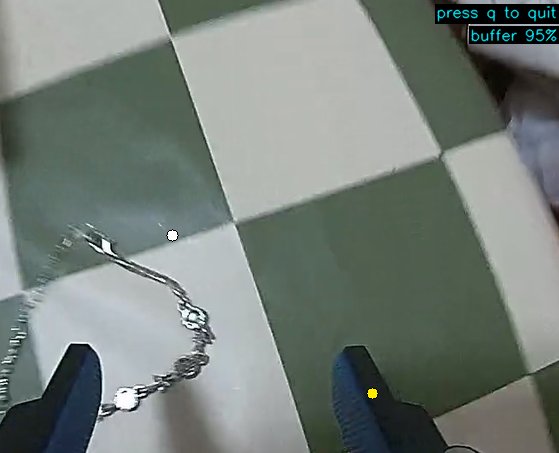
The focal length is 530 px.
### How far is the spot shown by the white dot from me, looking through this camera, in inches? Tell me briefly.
Roughly 6.5 in.

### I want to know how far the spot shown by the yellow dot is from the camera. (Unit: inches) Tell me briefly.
It's about 3.9 in away.

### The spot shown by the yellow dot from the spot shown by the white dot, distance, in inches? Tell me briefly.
Approximately 3.5 in.

